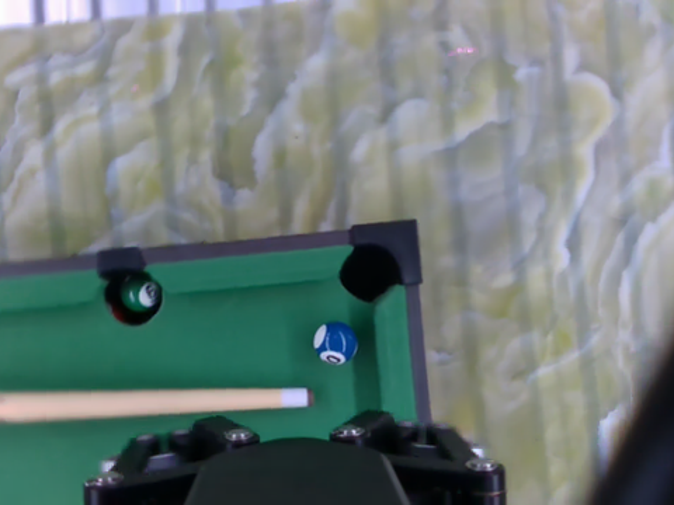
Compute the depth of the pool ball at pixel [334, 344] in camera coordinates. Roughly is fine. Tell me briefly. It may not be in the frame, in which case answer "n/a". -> Its depth is about 37 centimeters.
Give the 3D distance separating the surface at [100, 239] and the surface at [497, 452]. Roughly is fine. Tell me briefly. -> Best guess: 32 centimeters.
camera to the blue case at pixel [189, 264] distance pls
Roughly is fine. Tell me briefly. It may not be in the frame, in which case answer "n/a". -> n/a
